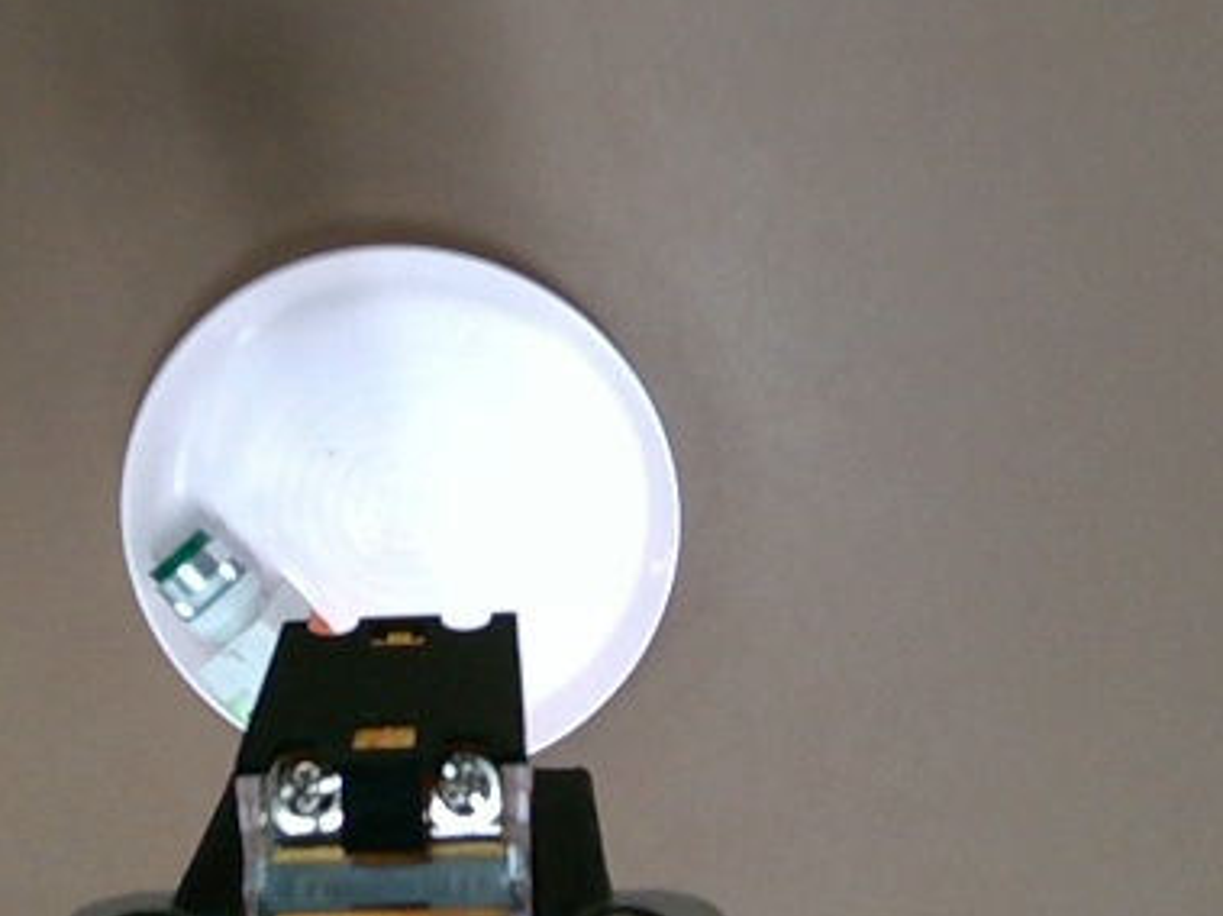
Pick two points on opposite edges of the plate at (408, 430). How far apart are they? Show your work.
Physical size ≈ 18.3 cm
Edge pixels: (127, 467), (680, 516)
Apparent size = √((680 - 127)² + (516 - 467)²) = 555 px
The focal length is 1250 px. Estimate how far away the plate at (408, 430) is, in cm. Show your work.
Distance from the camera = focal length · physical size / apparent size = 1250 · 18.3 / 555 = 41.2 cm
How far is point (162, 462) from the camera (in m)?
0.417
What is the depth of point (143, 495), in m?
0.416
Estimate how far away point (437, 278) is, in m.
0.401
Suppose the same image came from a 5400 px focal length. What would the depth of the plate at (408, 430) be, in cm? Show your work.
Distance from the camera = focal length · physical size / apparent size = 5400 · 18.3 / 555 = 178.1 cm
